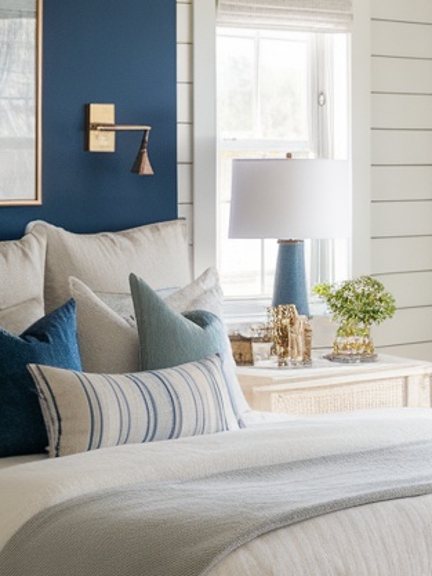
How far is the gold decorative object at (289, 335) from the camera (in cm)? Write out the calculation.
Endpoints: (289, 303), (289, 366)
Actual size ≈ 19.5 cm
Size in pixels = 366 - 303 = 63 px
Focal length ≈ 1690 px
Depth = focal length · actual size / size in pixels = 1690 · 19.5 / 63 = 523.1 cm
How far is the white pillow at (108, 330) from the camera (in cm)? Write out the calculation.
Endpoints: (76, 278), (90, 372)
Actual size ≈ 25.2 cm
Size in pixels = √((90 - 76)² + (372 - 278)²) = 95 px
Depth = focal length · actual size / size in pixels = 1690 · 25.2 / 95 = 448.3 cm
